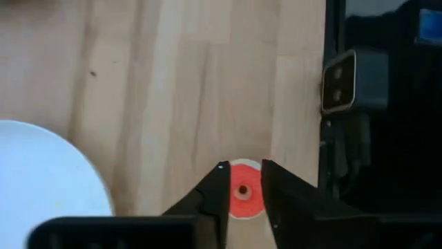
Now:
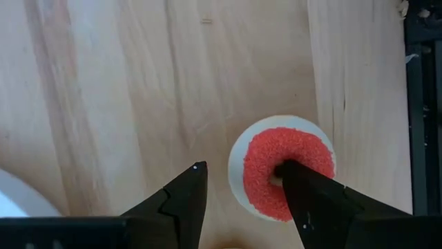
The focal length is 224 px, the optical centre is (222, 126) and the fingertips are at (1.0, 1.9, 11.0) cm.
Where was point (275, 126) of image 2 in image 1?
[244, 162]
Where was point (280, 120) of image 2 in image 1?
[247, 160]
